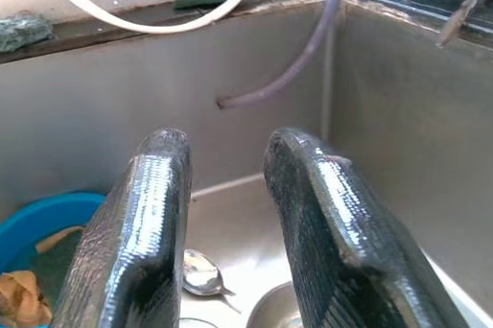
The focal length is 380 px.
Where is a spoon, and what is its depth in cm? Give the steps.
Location: (201, 273)
Endpoints: (207, 257), (207, 295)
Span in the image = 295 − 257 = 38 px
Real span ≈ 3.7 cm
Distance from the camera = focal length × real span ÷ span in the image = 380 × 3.7 ÷ 38 = 37.0 cm
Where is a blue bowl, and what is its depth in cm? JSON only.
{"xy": [16, 251], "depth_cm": 40.7}
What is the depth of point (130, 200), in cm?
6.4
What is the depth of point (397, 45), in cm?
34.0
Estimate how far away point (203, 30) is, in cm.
39.6
